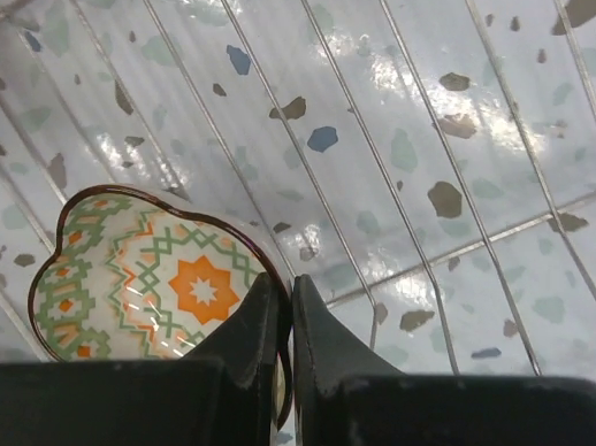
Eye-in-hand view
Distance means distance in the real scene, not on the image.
The Euclidean distance from point (499, 335) to point (399, 101) measures 14.3 cm.
The segment joining point (249, 206) and point (498, 146) has a length of 13.1 cm.
From the viewpoint of this photo, point (195, 186) is 24.5 cm away.
